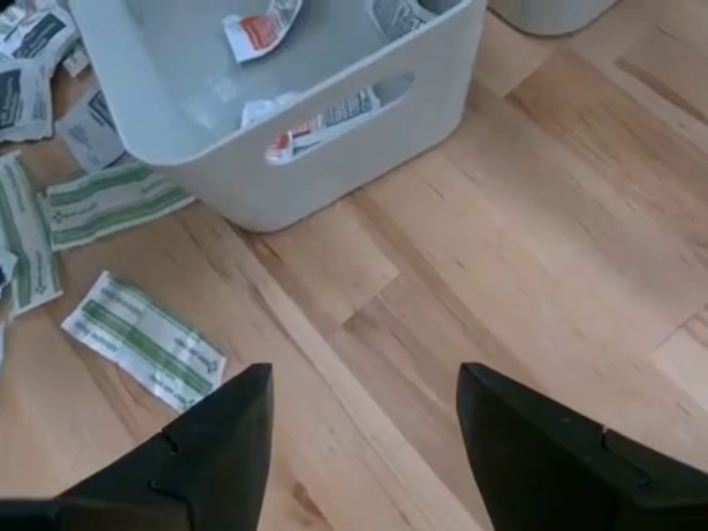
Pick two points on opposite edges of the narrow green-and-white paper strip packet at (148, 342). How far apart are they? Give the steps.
True span ≈ 3.2 cm
Endpoints: (129, 370), (169, 313)
Apparent span = √((169 - 129)² + (370 - 313)²) = 70 px
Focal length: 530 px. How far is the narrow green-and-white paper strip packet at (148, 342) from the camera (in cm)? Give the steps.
Distance = focal length · true span / apparent span = 530 · 3.2 / 70 = 24.2 cm
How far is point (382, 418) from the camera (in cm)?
21.0
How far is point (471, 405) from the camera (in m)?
0.097
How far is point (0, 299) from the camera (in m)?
0.269
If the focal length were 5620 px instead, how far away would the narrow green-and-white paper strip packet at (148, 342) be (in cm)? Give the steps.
Distance = focal length · true span / apparent span = 5620 · 3.2 / 70 = 256.9 cm
